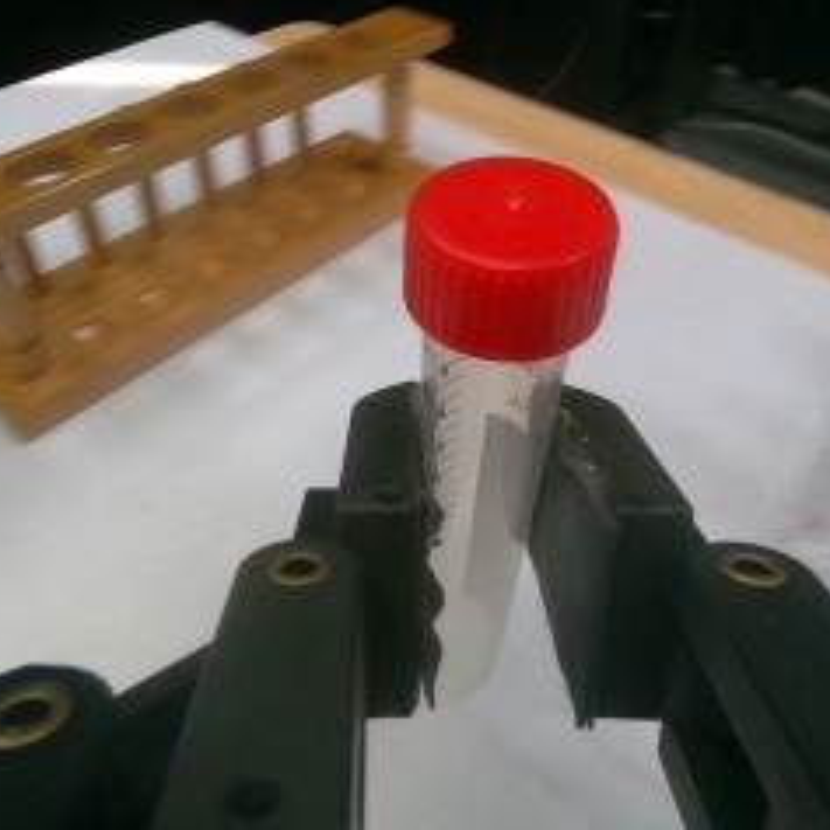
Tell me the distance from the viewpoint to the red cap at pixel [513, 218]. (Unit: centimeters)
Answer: approximately 5.9 cm
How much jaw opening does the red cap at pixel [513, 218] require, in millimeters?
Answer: approximately 16 mm
